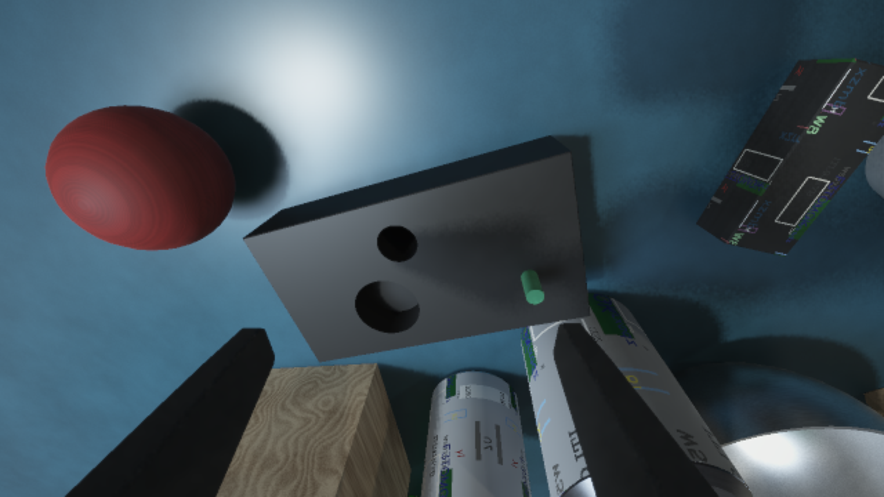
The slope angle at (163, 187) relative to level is 50°.
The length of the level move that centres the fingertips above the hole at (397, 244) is 0.017 m.
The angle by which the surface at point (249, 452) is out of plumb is 0°.
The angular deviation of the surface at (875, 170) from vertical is 19°.
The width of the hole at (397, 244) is 0.020 m.
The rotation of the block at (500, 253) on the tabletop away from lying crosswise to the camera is 16°.
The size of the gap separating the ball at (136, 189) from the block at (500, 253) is 0.015 m.
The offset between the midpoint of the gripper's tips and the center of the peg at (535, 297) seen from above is 0.050 m.
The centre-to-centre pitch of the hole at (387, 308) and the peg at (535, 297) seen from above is 0.076 m.
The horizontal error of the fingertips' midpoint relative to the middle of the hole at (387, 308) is 0.045 m.
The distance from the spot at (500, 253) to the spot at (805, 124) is 0.135 m.
